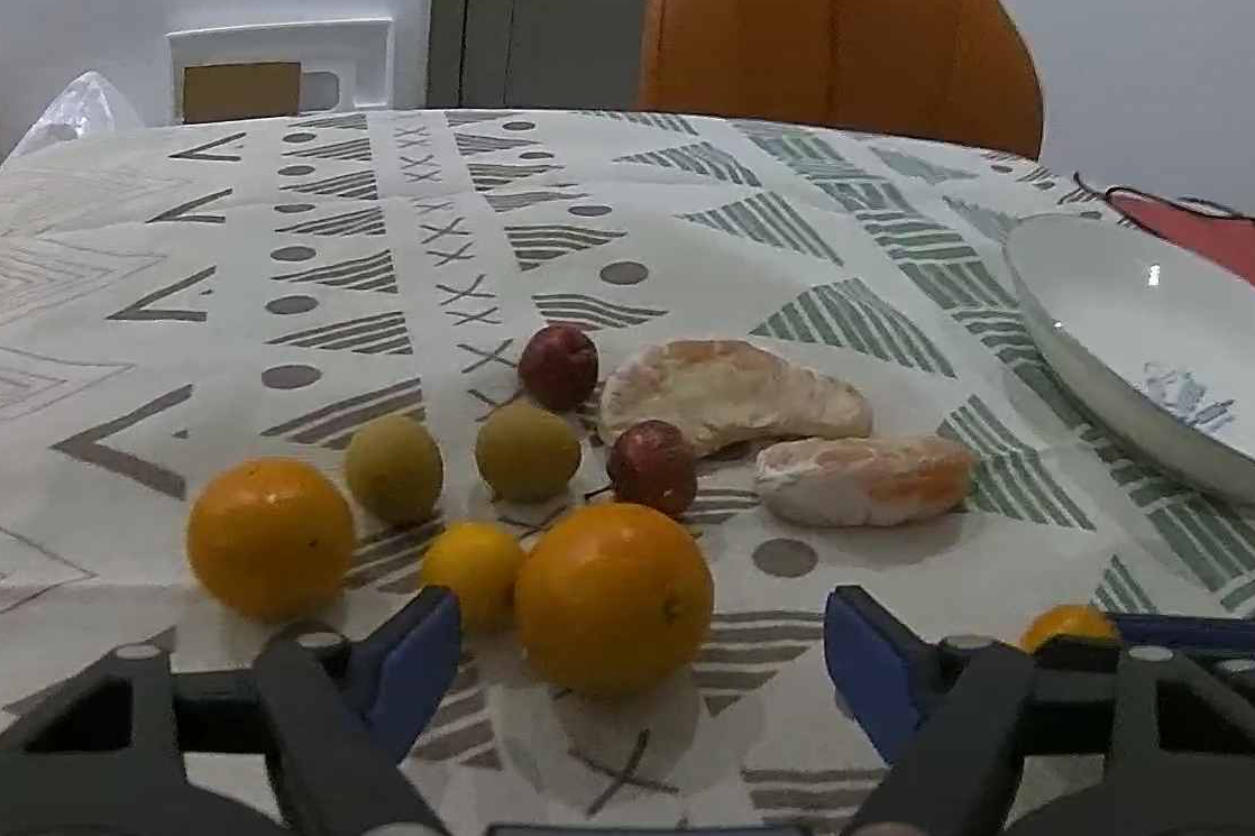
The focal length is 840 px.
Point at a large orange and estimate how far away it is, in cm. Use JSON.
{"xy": [613, 598], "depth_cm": 16.0}
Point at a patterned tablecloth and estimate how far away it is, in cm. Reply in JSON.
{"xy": [97, 329], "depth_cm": 24.8}
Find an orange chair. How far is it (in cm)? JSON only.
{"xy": [837, 26], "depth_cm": 77.2}
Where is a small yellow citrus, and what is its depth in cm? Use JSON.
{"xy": [475, 572], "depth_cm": 17.5}
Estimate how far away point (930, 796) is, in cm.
6.6
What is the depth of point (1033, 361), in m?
0.320
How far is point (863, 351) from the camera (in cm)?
30.1
